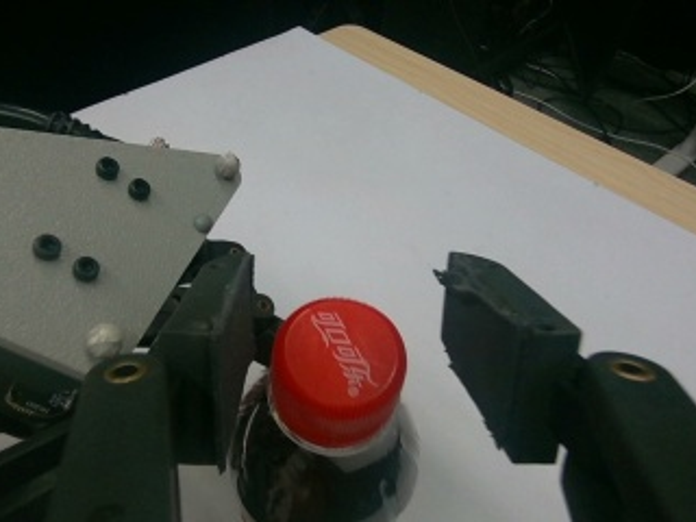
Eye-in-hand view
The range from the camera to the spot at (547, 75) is 1884 mm.
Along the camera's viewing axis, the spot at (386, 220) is 385 mm out.
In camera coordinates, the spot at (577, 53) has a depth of 1745 mm.
